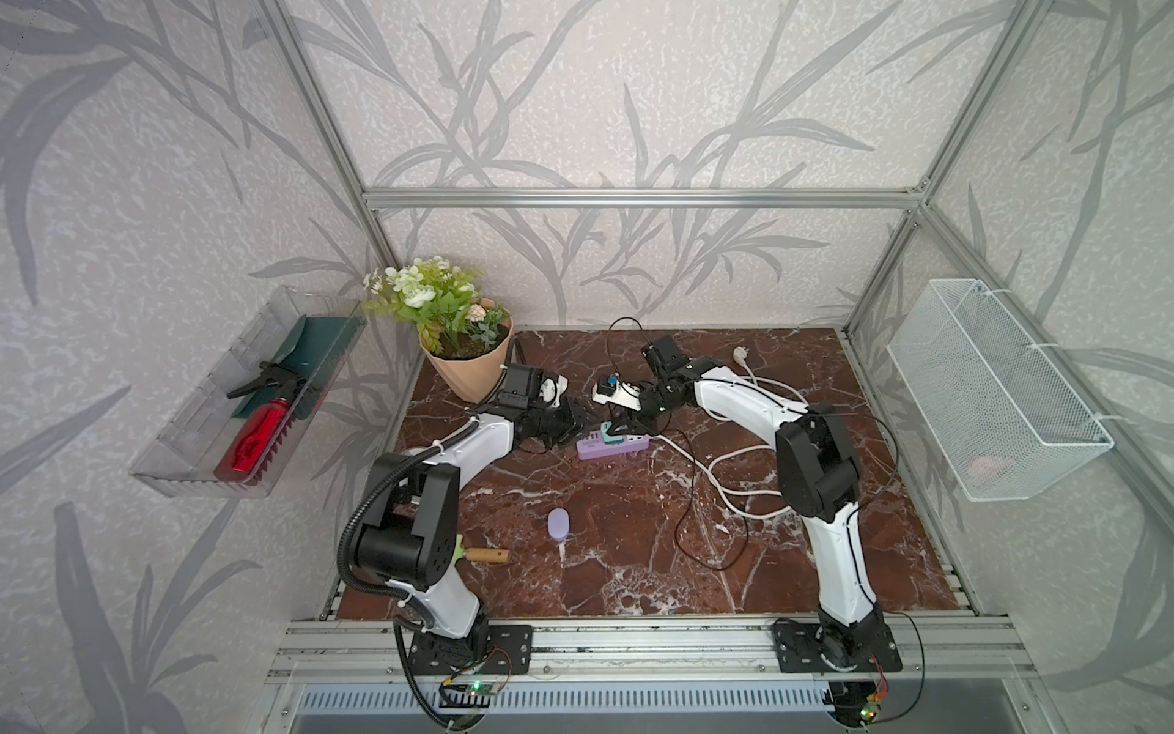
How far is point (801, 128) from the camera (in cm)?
87.5
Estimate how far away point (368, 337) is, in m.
1.029
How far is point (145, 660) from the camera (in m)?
0.545
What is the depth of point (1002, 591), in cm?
79.3
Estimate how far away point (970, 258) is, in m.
0.835
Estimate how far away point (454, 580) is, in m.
0.585
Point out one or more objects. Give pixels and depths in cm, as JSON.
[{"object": "aluminium base rail", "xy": [954, 649], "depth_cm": 76.3}, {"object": "white wire mesh basket", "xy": [1014, 433], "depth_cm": 62.2}, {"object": "green garden fork wooden handle", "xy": [485, 555], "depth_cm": 83.2}, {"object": "artificial white flower plant", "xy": [439, 296], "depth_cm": 88.7}, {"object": "red spray bottle", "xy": [259, 430], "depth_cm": 61.3}]
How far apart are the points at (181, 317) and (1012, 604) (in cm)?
135.3
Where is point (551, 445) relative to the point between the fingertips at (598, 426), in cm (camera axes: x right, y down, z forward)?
-8.6, 3.0, -5.7
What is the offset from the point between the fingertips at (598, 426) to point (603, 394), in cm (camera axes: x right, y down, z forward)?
1.4, -6.8, -8.4
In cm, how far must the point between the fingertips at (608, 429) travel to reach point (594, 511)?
16.6
